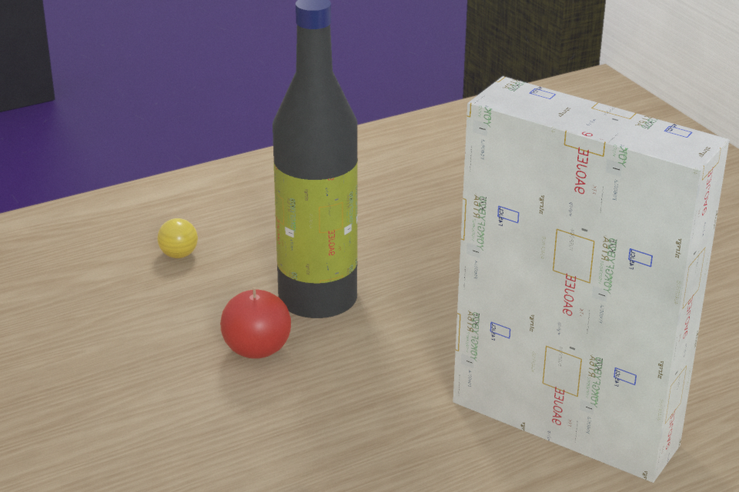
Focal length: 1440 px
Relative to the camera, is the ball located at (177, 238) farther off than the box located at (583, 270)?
yes
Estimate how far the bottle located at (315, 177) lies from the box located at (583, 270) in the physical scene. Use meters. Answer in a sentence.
That's roughly 0.28 meters.
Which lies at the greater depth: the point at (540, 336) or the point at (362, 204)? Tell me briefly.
The point at (362, 204), by depth.
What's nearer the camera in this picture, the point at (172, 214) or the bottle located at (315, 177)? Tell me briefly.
The bottle located at (315, 177), it seems.
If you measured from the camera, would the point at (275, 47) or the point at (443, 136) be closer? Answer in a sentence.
The point at (443, 136) sits closer.
